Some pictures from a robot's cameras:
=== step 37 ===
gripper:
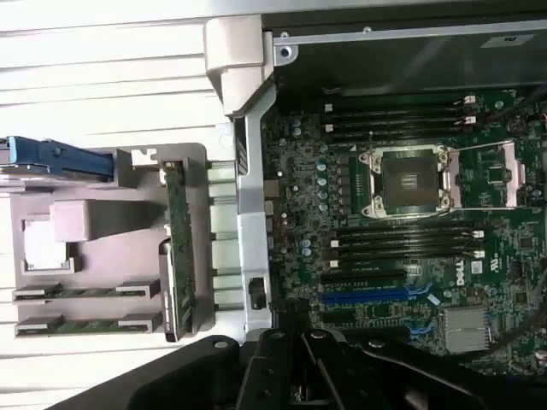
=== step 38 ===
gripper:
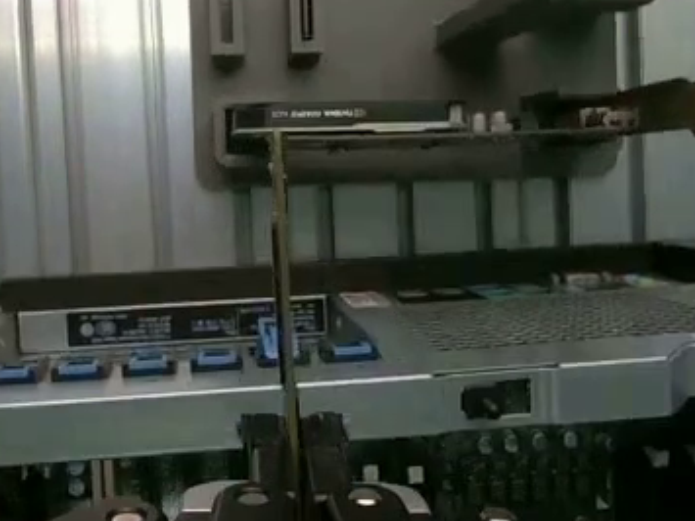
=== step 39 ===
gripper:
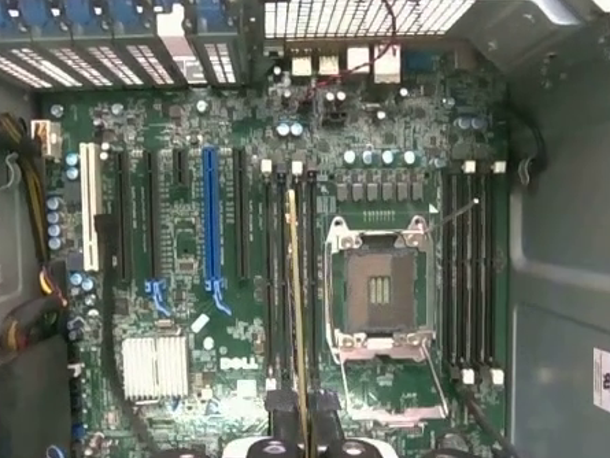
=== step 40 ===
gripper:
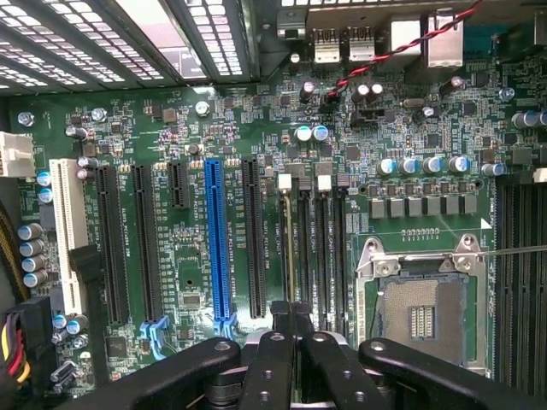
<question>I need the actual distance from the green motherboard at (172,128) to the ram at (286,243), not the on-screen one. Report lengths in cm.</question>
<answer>~9.2 cm</answer>
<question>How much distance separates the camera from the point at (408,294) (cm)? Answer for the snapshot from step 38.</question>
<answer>~35.6 cm</answer>
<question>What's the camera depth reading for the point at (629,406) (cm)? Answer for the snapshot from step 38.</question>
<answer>~22.8 cm</answer>
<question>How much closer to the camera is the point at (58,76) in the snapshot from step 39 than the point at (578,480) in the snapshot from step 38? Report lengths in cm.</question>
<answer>6.4 cm</answer>
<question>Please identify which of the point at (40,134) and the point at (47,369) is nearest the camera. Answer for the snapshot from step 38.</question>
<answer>The point at (47,369)</answer>
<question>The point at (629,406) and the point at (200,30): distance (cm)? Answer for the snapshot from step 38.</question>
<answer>~24.4 cm</answer>
